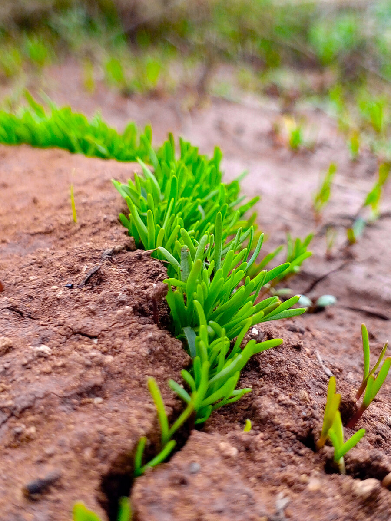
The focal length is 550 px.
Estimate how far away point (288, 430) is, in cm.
12.0
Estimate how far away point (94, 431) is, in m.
0.109
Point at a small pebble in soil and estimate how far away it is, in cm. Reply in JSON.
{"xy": [41, 484], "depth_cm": 10.1}
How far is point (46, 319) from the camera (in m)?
0.132
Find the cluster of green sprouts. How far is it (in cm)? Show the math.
Position in the image: (205, 278)
Edges: (192, 146), (215, 409)
Size in pixels = √((215 − 192)² + (409 − 146)²) = 264 px
Real size ≈ 6.6 cm
Distance = focal length × real size ÷ size in pixels = 550 × 6.6 ÷ 264 = 13.8 cm
